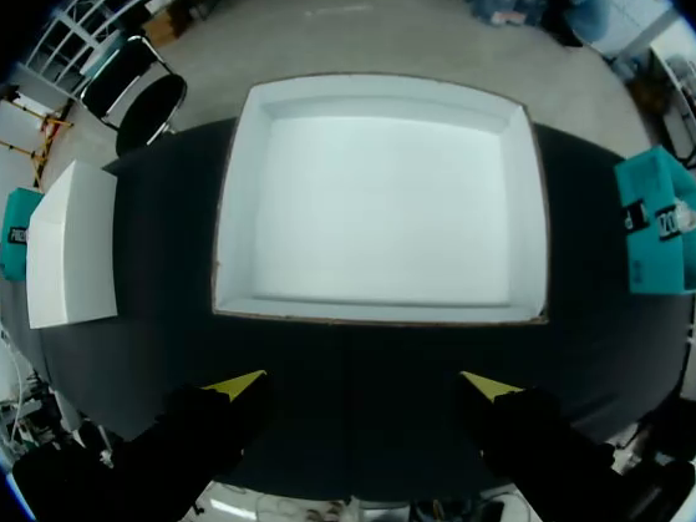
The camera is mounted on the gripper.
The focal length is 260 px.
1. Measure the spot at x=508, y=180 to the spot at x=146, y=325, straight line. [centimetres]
66
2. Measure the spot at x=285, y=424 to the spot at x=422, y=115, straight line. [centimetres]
52
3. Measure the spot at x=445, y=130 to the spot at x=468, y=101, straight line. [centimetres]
8
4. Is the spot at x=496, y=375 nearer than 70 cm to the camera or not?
Yes
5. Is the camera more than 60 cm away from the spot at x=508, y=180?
No
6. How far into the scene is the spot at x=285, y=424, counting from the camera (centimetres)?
34
